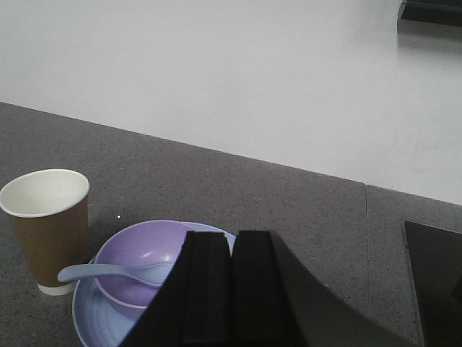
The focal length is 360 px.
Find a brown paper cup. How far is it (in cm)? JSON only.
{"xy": [45, 202], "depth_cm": 43.2}
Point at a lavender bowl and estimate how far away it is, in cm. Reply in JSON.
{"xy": [149, 242], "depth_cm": 46.3}
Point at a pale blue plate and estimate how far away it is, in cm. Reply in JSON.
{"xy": [102, 327], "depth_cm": 38.5}
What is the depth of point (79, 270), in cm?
36.7
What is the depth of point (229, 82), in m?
0.703
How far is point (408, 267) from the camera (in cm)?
51.6
